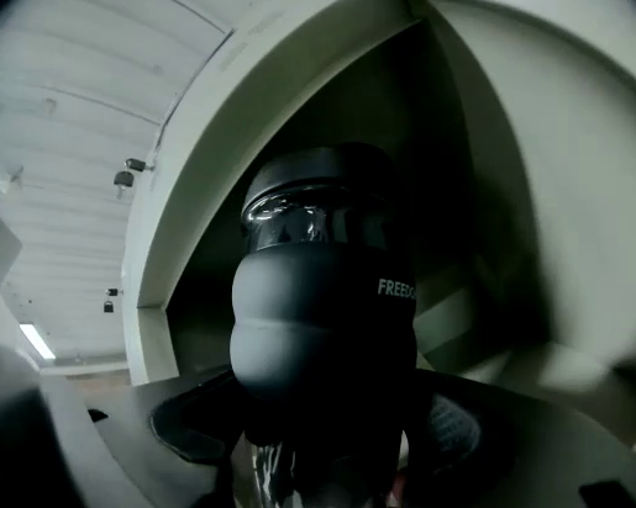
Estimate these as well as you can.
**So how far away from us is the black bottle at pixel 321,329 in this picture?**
about 7.7 centimetres

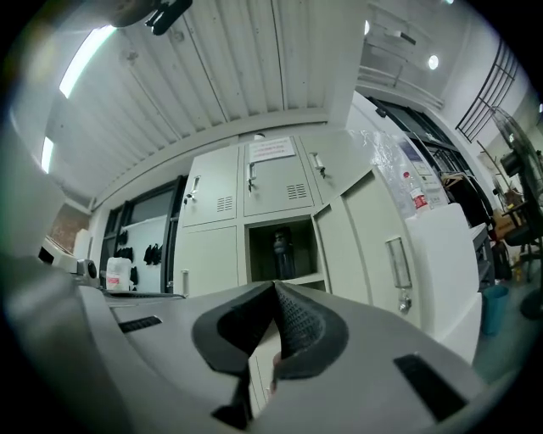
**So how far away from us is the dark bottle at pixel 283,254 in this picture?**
about 48.6 centimetres

